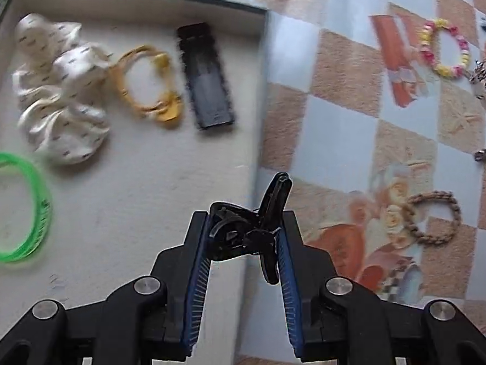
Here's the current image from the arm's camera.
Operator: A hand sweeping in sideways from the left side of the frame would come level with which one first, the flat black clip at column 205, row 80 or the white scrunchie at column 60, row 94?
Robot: the white scrunchie
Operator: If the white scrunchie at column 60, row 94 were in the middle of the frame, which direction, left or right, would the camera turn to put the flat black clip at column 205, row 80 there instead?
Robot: right
